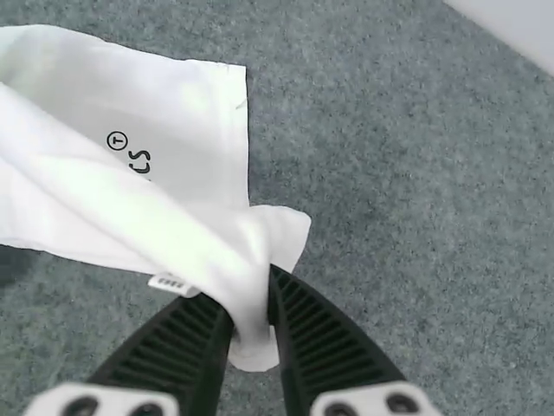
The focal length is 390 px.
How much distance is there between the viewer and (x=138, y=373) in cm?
8.2

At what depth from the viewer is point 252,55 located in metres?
0.283

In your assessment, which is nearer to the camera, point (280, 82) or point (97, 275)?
point (97, 275)

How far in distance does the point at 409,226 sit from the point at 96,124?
0.237m

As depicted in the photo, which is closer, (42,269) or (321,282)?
(42,269)

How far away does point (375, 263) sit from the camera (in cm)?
29.9

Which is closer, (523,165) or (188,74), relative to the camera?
(188,74)

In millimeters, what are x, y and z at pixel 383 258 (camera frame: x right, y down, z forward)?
(76, 39, 302)

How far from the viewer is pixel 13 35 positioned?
0.736 feet

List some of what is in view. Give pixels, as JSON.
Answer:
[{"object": "white shirt", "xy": [113, 191]}]

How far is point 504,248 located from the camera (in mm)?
345

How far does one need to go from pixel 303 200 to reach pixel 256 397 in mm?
136

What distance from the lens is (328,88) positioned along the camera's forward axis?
30.2cm

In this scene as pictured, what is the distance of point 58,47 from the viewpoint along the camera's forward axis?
237 millimetres

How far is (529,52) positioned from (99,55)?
38.5cm

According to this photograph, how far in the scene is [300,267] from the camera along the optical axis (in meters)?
0.278

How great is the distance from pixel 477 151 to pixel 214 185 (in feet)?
0.779

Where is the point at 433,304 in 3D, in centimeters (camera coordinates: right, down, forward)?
(11.8, 7.7, 31.3)
